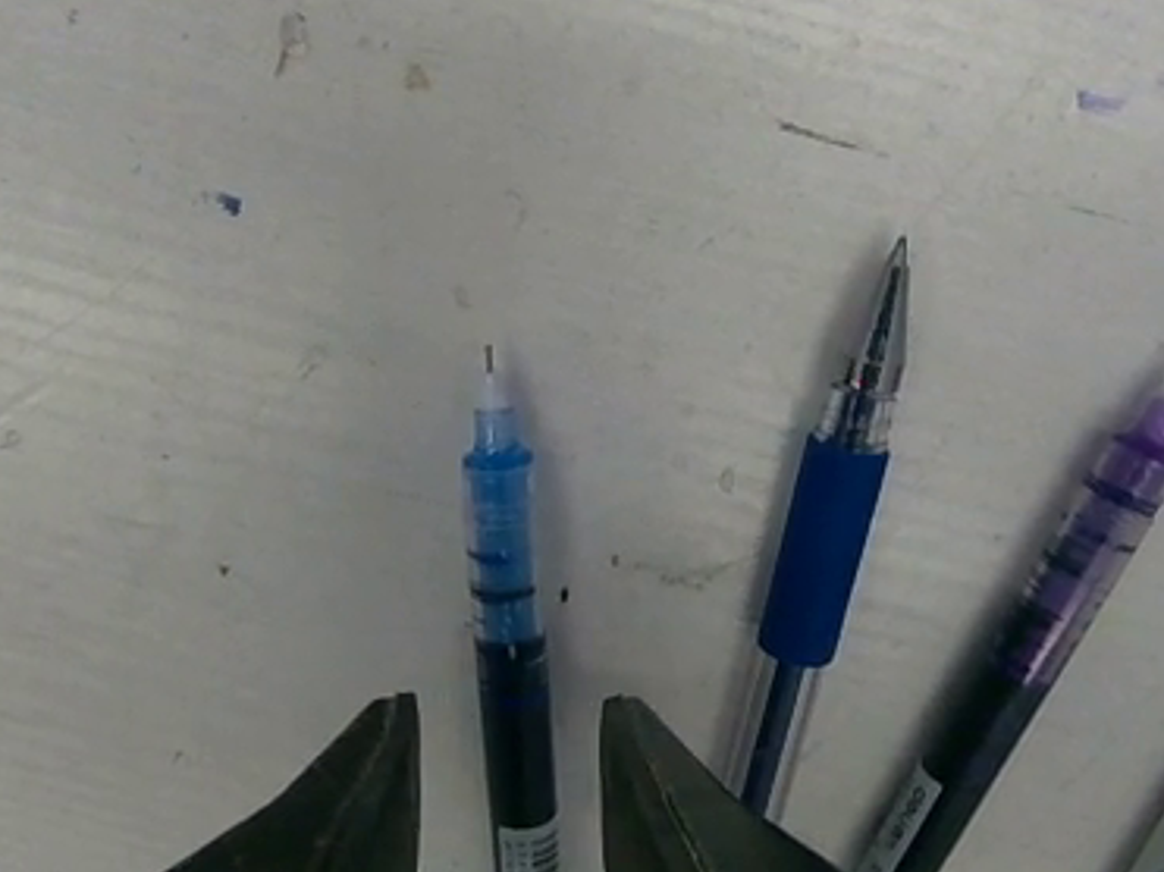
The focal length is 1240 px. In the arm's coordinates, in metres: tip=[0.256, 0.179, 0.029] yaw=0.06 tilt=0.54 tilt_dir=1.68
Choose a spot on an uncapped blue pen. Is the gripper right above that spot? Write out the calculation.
Uncapped blue pen: pixel (512, 663)
Going straight down, the gripper lands at: (509, 630)
Offset right in the image ≈ 0.000 m
Offset up in the image ≈ -0.004 m
Image right, in the arm's axes = (cos(yaw), sin(yaw)) = (cos(0.06), sin(0.06)) = (0.998, 0.060)
Image up, in the arm's axes = (-sin(yaw), cos(yaw)) = (-0.060, 0.998)
Move = offset right * image right + offset up * image up = 0.000 * (0.998, 0.060) + (-0.004) * (-0.060, 0.998) = (0.000, -0.004) m
New position = tip + move = (0.256, 0.179) + (0.000, -0.004) = (0.256, 0.175) m
Length of the move = sqrt(0.000^2 + (-0.004)^2) = 0.004 m
Lined up (within 0.02 m)? 0.004 < 0.02, so yes
